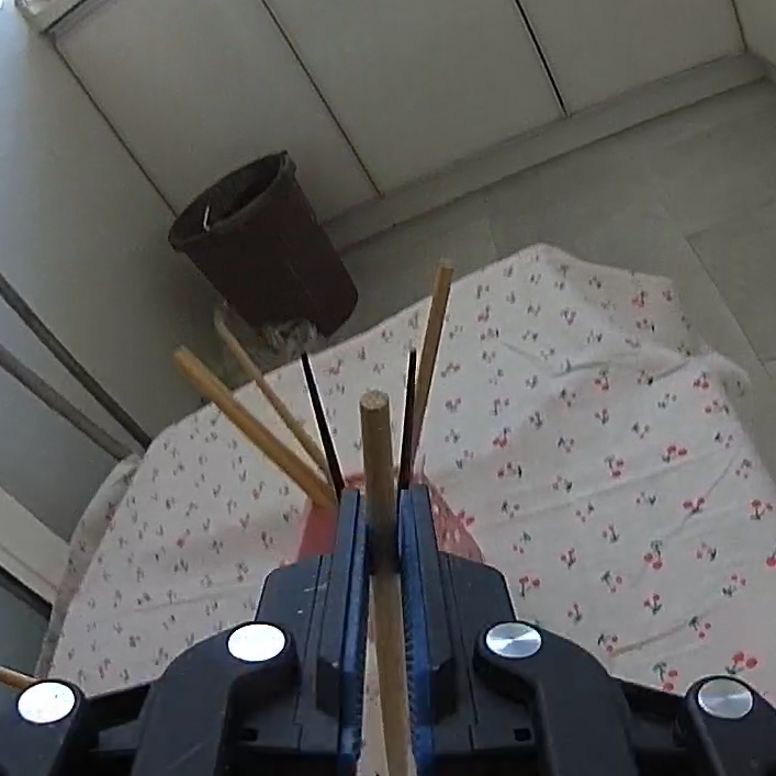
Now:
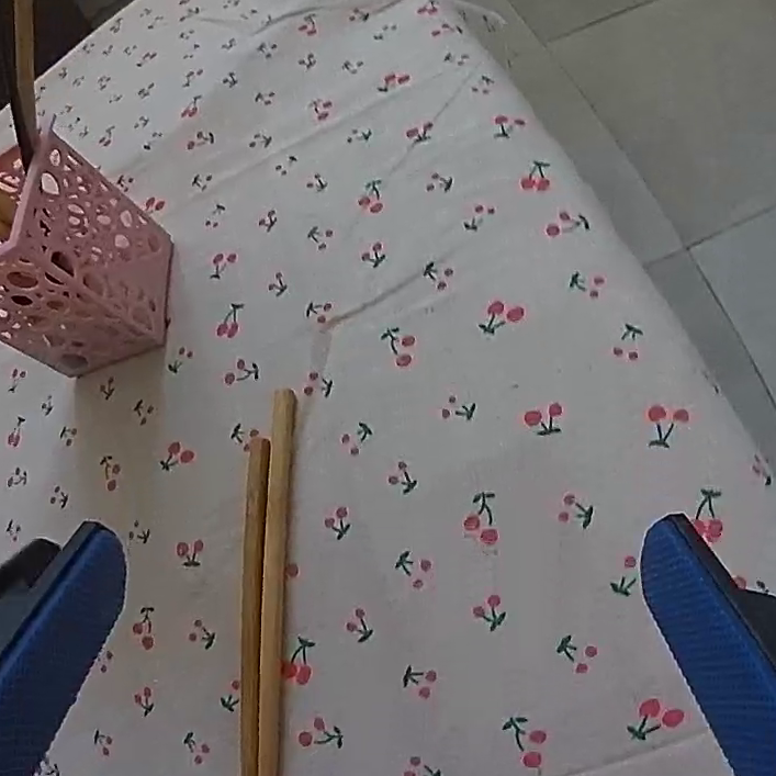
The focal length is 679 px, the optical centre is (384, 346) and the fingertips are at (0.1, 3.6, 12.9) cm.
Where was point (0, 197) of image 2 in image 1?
[349, 493]
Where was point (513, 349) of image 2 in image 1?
[746, 688]
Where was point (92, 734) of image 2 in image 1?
out of view
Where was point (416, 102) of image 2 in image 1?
[692, 477]
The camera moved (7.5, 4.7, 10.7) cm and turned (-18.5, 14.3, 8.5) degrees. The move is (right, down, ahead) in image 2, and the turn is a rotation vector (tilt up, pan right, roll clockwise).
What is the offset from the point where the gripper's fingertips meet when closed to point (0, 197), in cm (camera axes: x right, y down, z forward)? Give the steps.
In image 1: (349, 493)
Lens distortion: too large to triangulate
Estimated depth ≈ 28.3 cm
Right of the camera ≈ -18.4 cm
Down from the camera ≈ -7.2 cm
From the fingertips = (right, down, depth) - fingertips = (-18.4, -7.2, 28.3) - (0.1, 3.6, 12.9) = (-18.5, -10.8, 15.4) cm
Would closing now pinch that exact spot? no
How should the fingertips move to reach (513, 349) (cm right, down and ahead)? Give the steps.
In image 1: (746, 688)
Lens distortion: too large to triangulate
Estimated depth ≈ 24.8 cm
Right of the camera = (x - centre x) · depth / focal length = (513 - 384) · 24.8 / 679 = 4.7 cm
Down from the camera = (y - centre y) · depth / focal length = (349 - 346) · 24.8 / 679 = 0.1 cm
From the fingertips = (right, down, depth) - fingertips = (4.7, 0.1, 24.8) - (0.1, 3.6, 12.9) = (4.6, -3.5, 11.9) cm
Would closing now pinch that exact spot? no
